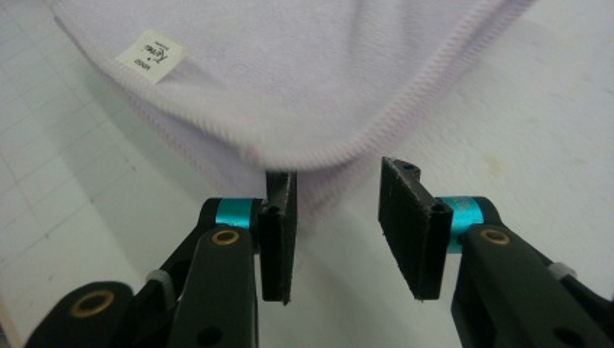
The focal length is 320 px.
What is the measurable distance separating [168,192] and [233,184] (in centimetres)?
3.7

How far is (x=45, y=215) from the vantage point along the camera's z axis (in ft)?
0.492

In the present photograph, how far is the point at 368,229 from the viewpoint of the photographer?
13.4 cm

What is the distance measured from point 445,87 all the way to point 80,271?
0.193 metres

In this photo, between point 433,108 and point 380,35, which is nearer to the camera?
point 433,108

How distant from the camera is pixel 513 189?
0.137m

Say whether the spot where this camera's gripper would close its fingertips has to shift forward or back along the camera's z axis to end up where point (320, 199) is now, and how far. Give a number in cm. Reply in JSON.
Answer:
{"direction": "forward", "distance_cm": 2.7}

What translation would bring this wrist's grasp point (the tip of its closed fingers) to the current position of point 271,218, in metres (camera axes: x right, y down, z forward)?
(-0.017, 0.004, -0.041)

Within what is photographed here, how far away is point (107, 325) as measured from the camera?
5.0 centimetres

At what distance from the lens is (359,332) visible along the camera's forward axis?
117 mm

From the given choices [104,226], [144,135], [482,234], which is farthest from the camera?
[144,135]

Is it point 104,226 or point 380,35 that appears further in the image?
point 380,35

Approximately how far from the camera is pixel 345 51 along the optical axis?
17.8 cm

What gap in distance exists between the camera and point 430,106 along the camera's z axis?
159mm

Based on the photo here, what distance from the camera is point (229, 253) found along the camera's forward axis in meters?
0.064

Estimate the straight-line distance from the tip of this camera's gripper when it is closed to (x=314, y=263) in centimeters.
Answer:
3.5

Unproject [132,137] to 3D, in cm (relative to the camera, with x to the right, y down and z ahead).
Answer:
(-9.3, -1.9, 16.7)

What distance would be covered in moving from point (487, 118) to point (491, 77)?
0.089ft

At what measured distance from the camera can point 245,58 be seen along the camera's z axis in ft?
0.588

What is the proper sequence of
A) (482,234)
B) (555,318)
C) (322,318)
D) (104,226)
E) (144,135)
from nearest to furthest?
(555,318) < (482,234) < (322,318) < (104,226) < (144,135)

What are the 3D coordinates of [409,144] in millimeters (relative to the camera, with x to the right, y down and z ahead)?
(49, -14, 151)

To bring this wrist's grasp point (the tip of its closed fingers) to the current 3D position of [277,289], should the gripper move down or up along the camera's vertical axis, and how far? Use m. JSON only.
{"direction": "down", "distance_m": 0.021}

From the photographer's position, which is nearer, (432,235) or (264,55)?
(432,235)

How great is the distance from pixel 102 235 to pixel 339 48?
15.4 cm

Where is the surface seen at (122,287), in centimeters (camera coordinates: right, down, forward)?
(-3.4, 2.1, 5.7)

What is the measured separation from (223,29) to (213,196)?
0.109 m

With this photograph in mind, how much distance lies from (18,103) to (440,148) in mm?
240
